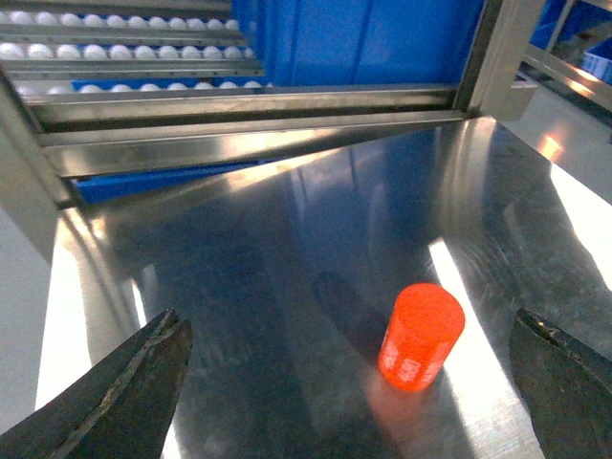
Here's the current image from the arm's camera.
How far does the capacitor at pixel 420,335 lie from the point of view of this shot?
246 mm

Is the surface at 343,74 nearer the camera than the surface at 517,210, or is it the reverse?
the surface at 517,210

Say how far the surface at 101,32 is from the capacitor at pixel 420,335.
772 mm

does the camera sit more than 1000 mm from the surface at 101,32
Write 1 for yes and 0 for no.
0

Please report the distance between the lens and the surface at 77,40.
659 mm

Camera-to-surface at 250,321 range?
346 mm

